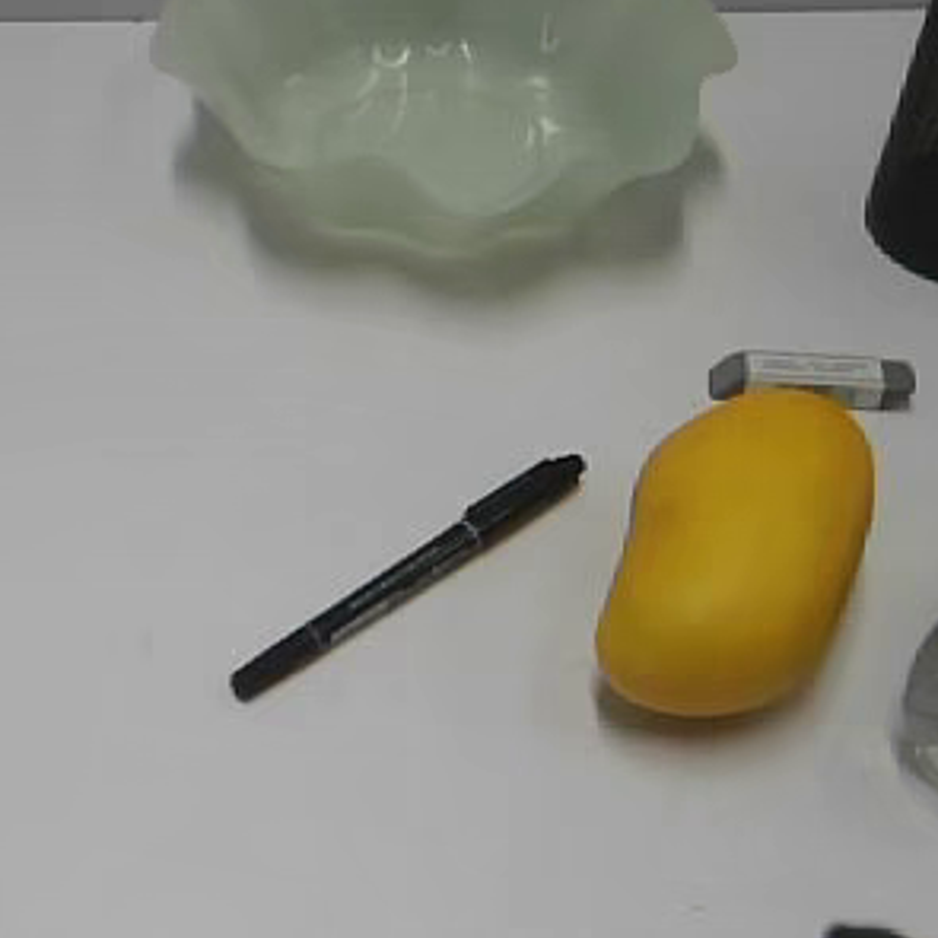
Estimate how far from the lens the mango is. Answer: ~41.4cm
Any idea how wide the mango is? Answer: ~6.2cm
